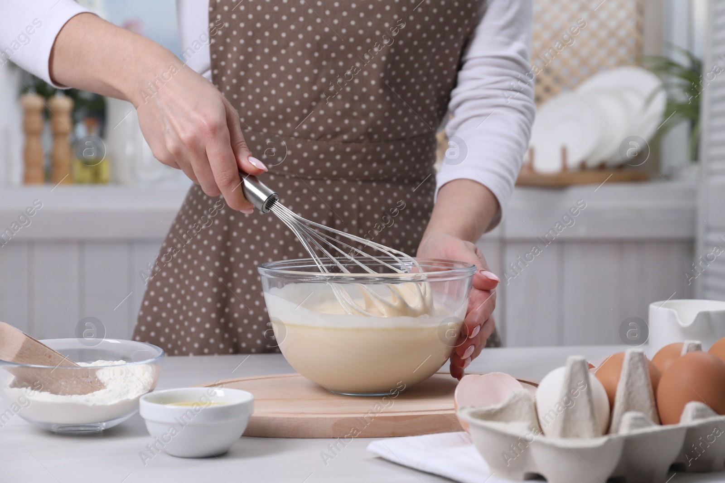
Q: In the real world, how wide is the white egg near (x=572, y=398)?
A: 0.046 meters
Q: Which object is longer along its longest side, the small white ceramic bowl near (x=196, y=419) or the wooden pepper grinder near (x=32, y=138)?
A: the wooden pepper grinder
Q: As seen in the photo, which lies farther from the camera: the wooden pepper grinder near (x=32, y=138) or the small white ceramic bowl near (x=196, y=419)?
A: the wooden pepper grinder
